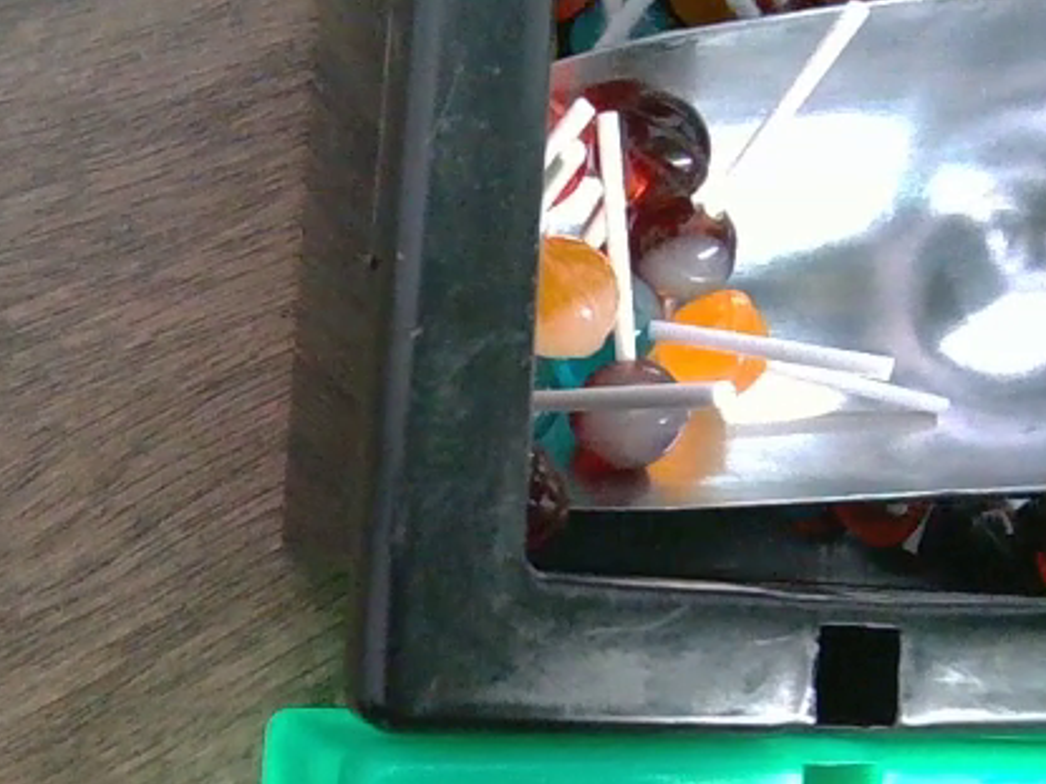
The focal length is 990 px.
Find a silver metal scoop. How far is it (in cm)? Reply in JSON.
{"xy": [964, 210], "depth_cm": 12.5}
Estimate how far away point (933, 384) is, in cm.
12.8
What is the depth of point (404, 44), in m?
0.078
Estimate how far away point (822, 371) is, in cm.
13.1
